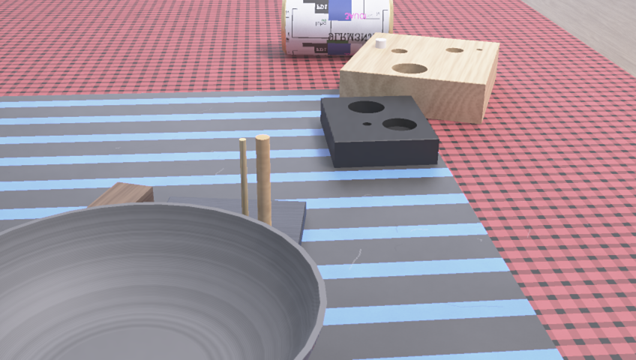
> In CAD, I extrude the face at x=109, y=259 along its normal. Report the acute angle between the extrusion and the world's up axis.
48 deg
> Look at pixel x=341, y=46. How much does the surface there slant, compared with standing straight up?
29 deg
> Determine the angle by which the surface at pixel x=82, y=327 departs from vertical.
84 deg
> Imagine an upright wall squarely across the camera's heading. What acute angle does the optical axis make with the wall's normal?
25 deg
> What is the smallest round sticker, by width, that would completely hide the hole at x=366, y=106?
3 cm
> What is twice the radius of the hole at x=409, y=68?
3 cm
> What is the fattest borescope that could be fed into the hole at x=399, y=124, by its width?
3 cm
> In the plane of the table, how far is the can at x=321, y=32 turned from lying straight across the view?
2 deg
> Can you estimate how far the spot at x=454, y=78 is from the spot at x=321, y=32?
21 cm
